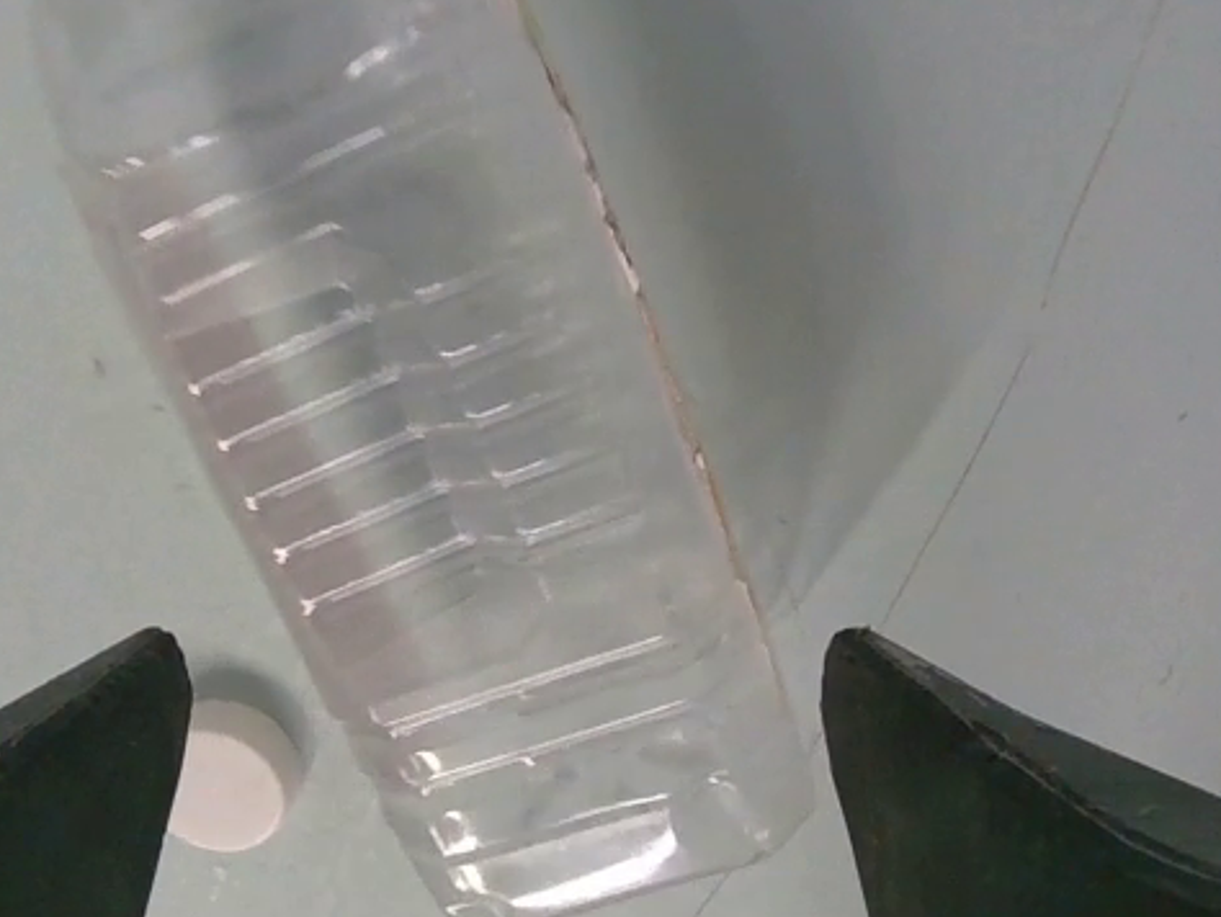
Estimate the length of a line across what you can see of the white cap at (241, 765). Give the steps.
Actual size ≈ 4.0 cm
Opposite edges: (224, 851), (253, 709)
Size in the image = sqrt((253 - 224)^2 + (851 - 709)^2) = 145 px
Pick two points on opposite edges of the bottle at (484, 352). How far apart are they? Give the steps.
Actual size ≈ 7.7 cm
Opposite edges: (207, 462), (636, 293)
Size in the image = sqrt((636 - 207)^2 + (462 - 293)^2) = 461 px
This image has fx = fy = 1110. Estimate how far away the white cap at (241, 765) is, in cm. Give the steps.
Distance = focal length * actual size / size in the image = 1110 * 4.0 / 145 = 30.6 cm
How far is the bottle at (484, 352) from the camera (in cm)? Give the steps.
Distance = focal length * actual size / size in the image = 1110 * 7.7 / 461 = 18.5 cm
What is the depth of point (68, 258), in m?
0.252
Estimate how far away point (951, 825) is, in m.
0.105
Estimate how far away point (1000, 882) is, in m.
0.094
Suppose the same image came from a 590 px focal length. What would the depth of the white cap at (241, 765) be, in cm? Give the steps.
Distance = focal length * actual size / size in the image = 590 * 4.0 / 145 = 16.3 cm
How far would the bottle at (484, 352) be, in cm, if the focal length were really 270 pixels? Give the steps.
Distance = focal length * actual size / size in the image = 270 * 7.7 / 461 = 4.5 cm
